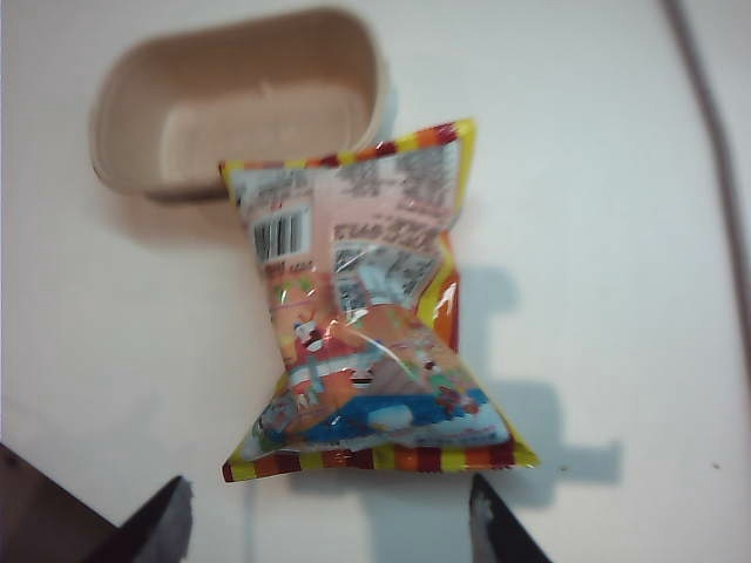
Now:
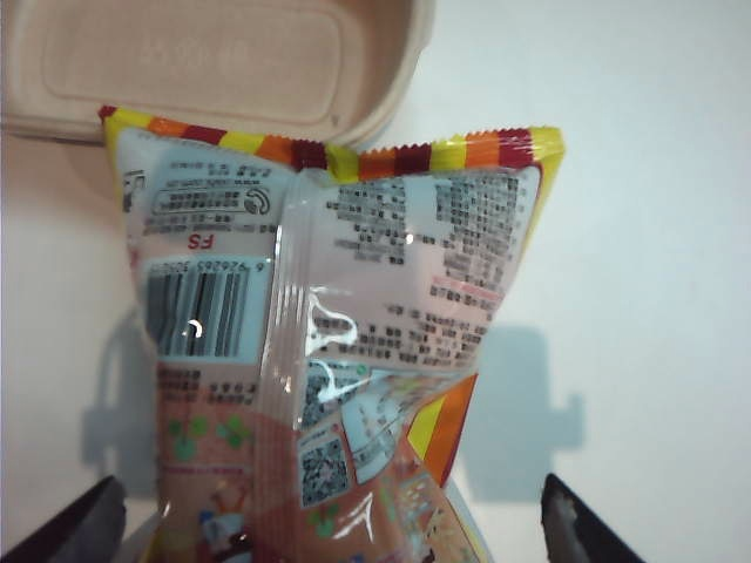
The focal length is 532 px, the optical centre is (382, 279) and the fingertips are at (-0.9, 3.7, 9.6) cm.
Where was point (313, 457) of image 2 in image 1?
[344, 287]
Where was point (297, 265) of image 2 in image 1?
[323, 205]
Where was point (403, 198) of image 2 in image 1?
[374, 167]
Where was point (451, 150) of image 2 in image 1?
[406, 142]
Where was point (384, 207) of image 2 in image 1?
[365, 172]
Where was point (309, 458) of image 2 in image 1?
[342, 288]
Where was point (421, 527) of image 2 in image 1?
[425, 350]
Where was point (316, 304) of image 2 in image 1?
[335, 220]
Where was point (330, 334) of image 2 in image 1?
[344, 232]
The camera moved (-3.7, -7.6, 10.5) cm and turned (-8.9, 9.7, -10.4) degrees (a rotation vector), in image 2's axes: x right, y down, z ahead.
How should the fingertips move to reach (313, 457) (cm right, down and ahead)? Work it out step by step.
Same point in image 1: (344, 287)
Lens distortion: small
Corrected for the turn = (344, 287) rotated by (8.9, -9.7, 10.4) degrees = (258, 188)
Disparity in y = 188 - 457 = -269 px
Pixels from centre = 188 - 279 = -91 px
Depth = (focal length * move down - pixels from centre * move ahead) / disparity = (532 * (-7.6) - (-91) * 10.5) / (-269) = (-4043.2 - (-955.5)) / (-269) = -3087.7 / (-269) = 11.5 cm
Right of the camera = (x - centre x) * depth / focal length = (313 - 382) * 11.5 / 532 = -1.5 cm
Down from the camera = (y - centre y) * depth / focal length = (457 - 279) * 11.5 / 532 = 3.8 cm
From the fingertips = (right, down, depth) - fingertips = (-1.5, 3.8, 11.5) - (-0.9, 3.7, 9.6) = (-0.6, 0.1, 1.9) cm
Between the fingers? maybe
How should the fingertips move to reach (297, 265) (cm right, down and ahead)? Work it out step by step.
Same point in image 1: (323, 205)
Lens distortion: small
Corrected for the turn = (323, 205) rotated by (8.9, -9.7, 10.4) degrees = (249, 96)
Disparity in y = 96 - 265 = -169 px
Pixels from centre = 96 - 279 = -183 px
Depth = (focal length * move down - pixels from centre * move ahead) / disparity = (532 * (-7.6) - (-183) * 10.5) / (-169) = (-4043.2 - (-1921.5)) / (-169) = -2121.7 / (-169) = 12.6 cm
Right of the camera = (x - centre x) * depth / focal length = (297 - 382) * 12.6 / 532 = -2.0 cm
Down from the camera = (y - centre y) * depth / focal length = (265 - 279) * 12.6 / 532 = -0.3 cm
From the fingertips = (right, down, depth) - fingertips = (-2.0, -0.3, 12.6) - (-0.9, 3.7, 9.6) = (-1.1, -4.0, 3.0) cm
Between the fingers? no
